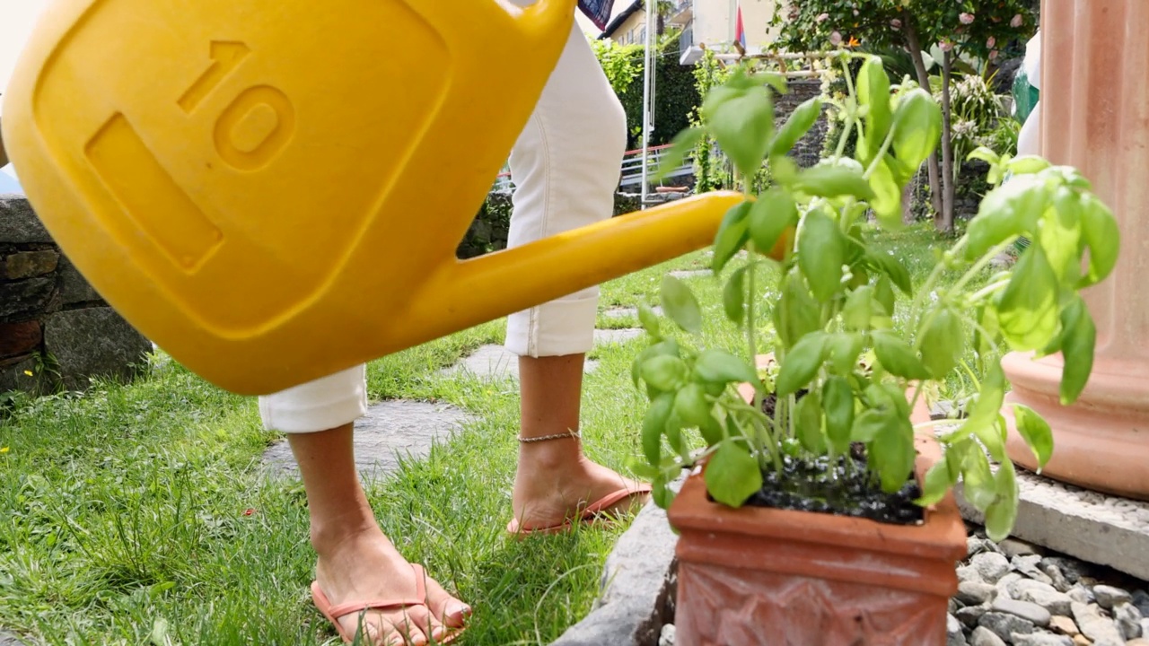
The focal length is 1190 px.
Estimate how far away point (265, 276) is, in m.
0.829
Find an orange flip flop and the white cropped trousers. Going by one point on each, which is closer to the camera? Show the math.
Orange flip flop: pixel (374, 606), depth: about 119.5 cm
White cropped trousers: pixel (542, 208), depth: about 134.4 cm
Comparison: 119.5 < 134.4
Closer: orange flip flop
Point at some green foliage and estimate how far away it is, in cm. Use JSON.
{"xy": [868, 307], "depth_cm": 83.2}
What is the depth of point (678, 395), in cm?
83.7
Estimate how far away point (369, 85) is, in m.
0.823
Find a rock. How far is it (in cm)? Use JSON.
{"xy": [94, 344], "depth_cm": 255.2}
